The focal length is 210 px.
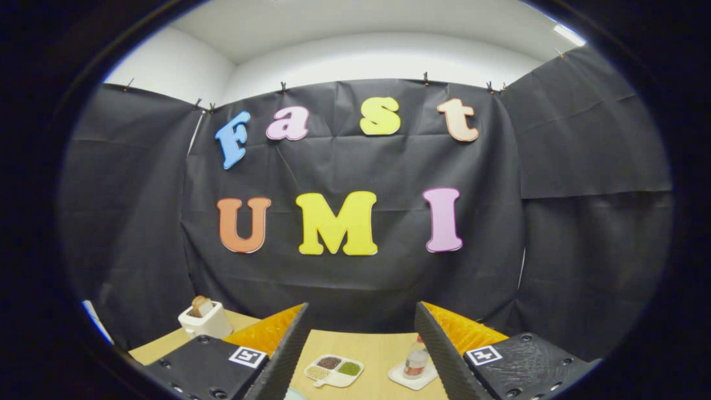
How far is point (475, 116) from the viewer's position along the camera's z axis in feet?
2.929

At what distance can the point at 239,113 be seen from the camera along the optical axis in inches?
39.97

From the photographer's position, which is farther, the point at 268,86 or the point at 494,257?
the point at 268,86

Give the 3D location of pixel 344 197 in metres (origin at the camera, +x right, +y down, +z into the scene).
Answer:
(-0.046, -0.011, 0.886)

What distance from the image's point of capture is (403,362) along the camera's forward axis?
0.446m

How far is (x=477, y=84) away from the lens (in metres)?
0.938

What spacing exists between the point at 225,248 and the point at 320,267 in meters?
0.519

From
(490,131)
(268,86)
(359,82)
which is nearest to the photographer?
(490,131)

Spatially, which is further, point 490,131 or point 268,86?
point 268,86

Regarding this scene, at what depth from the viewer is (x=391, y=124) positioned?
935 millimetres

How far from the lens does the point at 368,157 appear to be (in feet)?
2.977

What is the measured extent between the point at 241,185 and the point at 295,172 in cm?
30.0

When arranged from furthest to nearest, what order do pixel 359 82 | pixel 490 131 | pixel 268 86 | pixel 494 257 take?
pixel 268 86, pixel 359 82, pixel 490 131, pixel 494 257

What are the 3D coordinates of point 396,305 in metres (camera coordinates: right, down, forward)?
(0.172, 0.522, 0.778)

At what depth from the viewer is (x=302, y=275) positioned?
833mm

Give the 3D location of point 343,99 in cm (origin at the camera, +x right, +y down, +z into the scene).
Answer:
(-7.1, -61.2, 98.1)

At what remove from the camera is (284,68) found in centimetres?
111.4

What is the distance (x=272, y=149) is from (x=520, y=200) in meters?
1.253

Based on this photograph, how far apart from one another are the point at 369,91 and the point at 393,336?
1328 millimetres

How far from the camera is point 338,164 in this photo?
2.999ft

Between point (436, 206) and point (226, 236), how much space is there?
1008 millimetres

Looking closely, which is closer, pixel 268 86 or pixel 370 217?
pixel 370 217

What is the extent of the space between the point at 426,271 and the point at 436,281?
7.5cm
